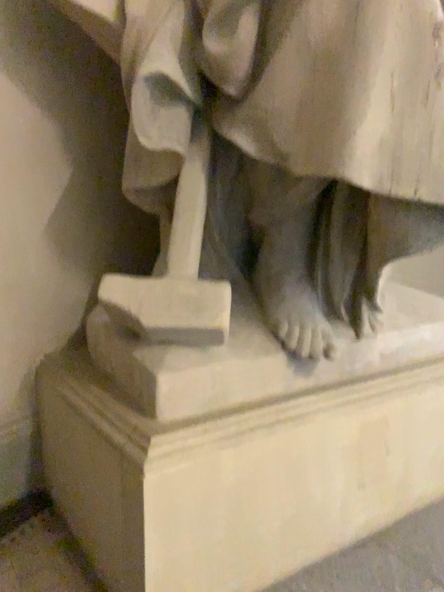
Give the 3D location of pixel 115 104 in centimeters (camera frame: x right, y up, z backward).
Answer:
(-46, 81, -213)

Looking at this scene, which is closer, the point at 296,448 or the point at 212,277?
the point at 296,448

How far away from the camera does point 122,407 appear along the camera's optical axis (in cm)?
138

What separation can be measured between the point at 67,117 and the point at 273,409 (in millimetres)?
1370

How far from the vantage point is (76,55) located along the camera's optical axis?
76.5 inches

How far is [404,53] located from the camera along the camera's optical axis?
103 cm

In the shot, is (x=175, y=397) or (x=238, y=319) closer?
(x=175, y=397)

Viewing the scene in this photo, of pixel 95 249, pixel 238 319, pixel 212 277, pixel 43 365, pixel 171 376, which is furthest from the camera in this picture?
pixel 95 249

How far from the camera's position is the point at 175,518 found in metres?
1.19

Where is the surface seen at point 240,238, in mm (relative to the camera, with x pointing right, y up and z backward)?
(60, 192, -1708)

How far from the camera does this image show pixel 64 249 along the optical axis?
1.98m

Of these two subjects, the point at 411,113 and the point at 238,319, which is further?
the point at 238,319

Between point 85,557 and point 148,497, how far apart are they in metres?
0.55

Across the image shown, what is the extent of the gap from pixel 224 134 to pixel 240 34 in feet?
0.86

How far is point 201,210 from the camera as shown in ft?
4.72

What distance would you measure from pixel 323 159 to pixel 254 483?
838 mm

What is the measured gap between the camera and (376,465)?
1603 mm

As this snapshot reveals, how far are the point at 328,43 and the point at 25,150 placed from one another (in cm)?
118

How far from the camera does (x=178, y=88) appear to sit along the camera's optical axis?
4.51ft

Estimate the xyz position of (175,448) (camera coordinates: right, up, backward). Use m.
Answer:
(-0.11, -0.37, -1.18)

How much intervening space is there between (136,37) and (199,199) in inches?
20.7

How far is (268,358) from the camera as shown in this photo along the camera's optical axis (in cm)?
142

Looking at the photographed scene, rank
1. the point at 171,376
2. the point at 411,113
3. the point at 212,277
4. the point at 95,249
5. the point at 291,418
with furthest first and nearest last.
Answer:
1. the point at 95,249
2. the point at 212,277
3. the point at 291,418
4. the point at 171,376
5. the point at 411,113
